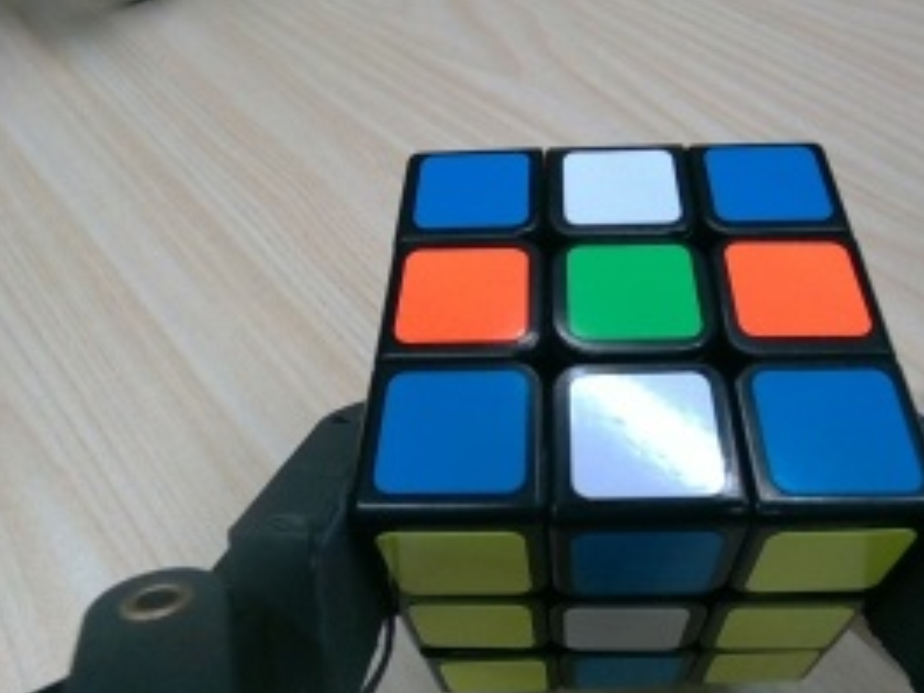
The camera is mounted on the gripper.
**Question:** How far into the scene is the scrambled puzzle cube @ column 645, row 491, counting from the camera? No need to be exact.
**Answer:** 7 centimeters

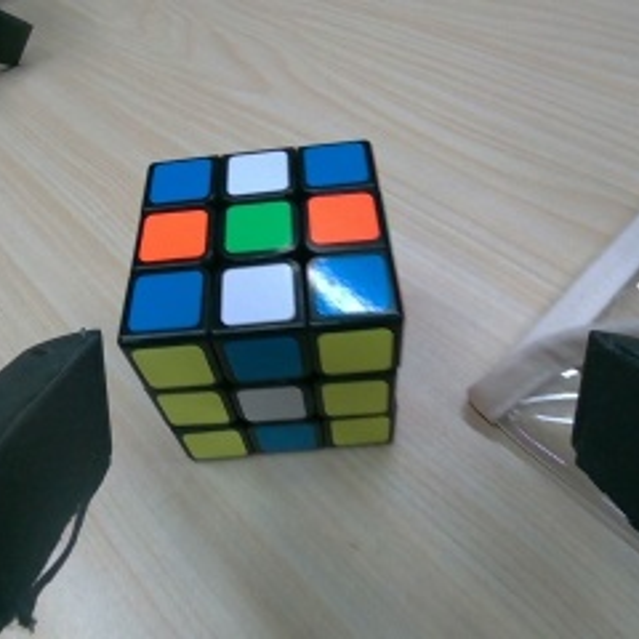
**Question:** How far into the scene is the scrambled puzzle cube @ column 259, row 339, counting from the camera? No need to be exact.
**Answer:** 11 centimeters

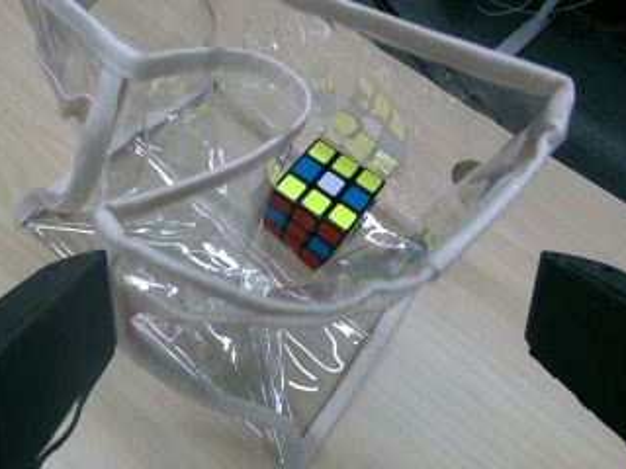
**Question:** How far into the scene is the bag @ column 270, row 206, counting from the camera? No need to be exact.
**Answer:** 29 centimeters

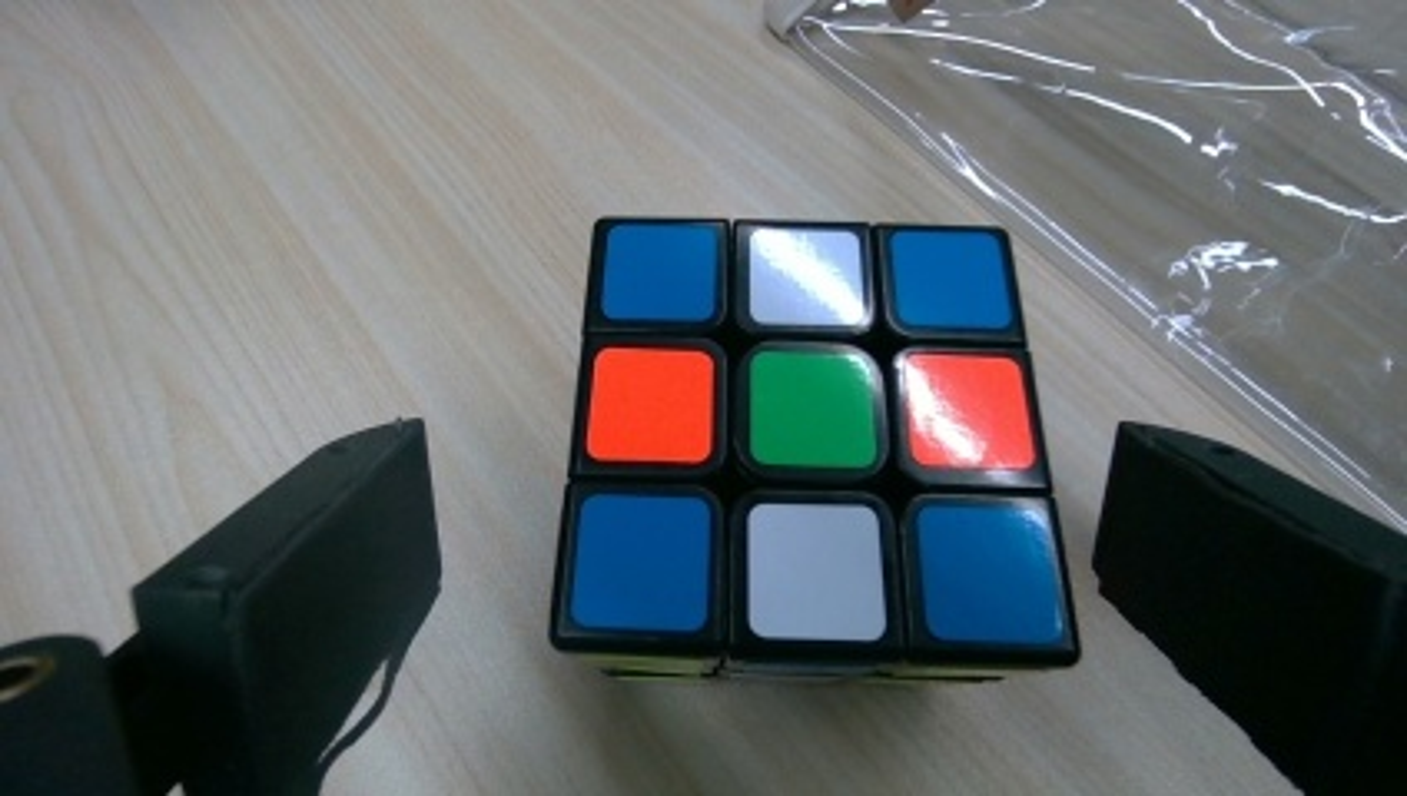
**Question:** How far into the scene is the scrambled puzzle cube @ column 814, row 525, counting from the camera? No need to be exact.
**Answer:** 8 centimeters

